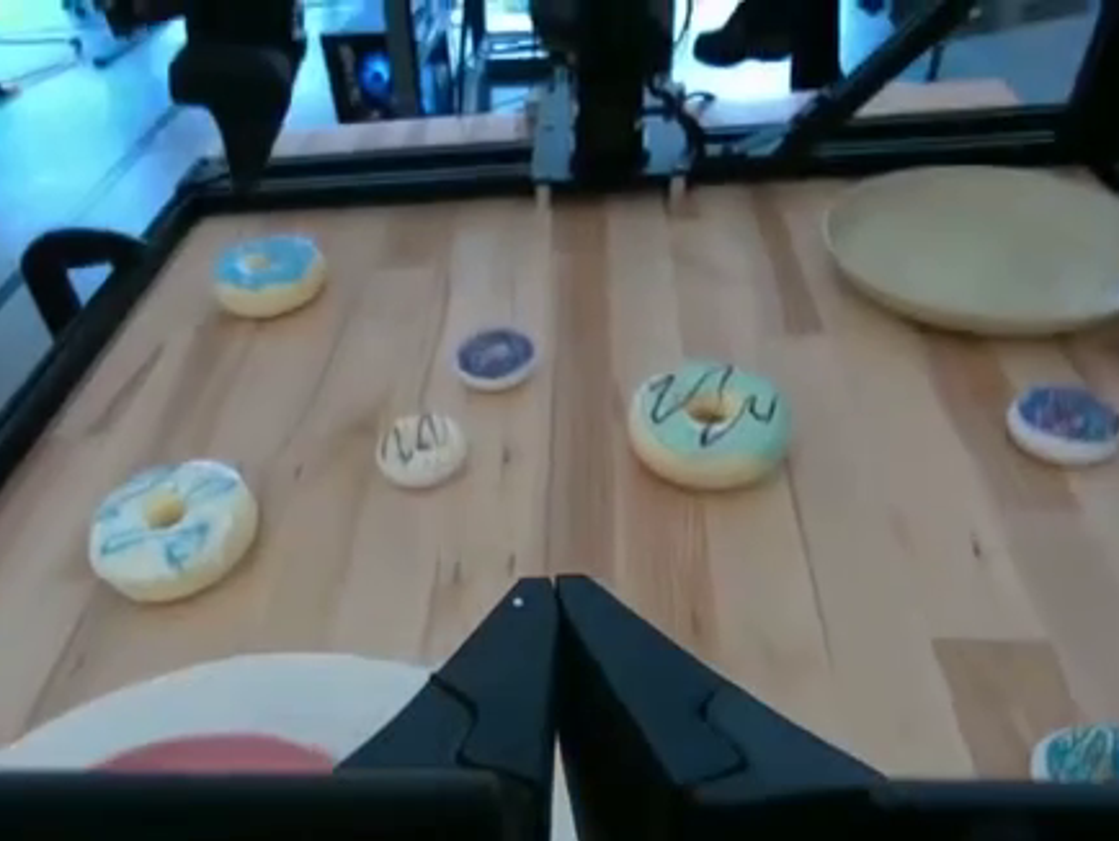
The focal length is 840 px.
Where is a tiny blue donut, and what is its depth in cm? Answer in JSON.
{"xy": [266, 269], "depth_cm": 61.1}
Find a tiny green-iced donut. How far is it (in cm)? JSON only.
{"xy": [710, 421], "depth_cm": 43.2}
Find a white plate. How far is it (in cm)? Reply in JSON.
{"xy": [996, 248], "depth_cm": 54.5}
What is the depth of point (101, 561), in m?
0.403
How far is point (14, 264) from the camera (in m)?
2.982
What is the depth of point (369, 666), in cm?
36.8
